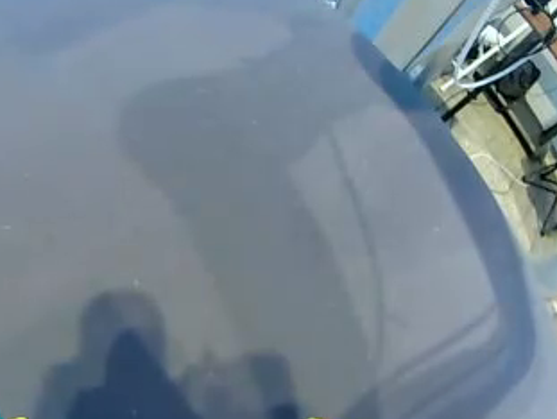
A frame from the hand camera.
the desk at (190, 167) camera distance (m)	0.352
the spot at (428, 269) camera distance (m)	0.411
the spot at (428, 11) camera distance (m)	0.711
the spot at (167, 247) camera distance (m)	0.316
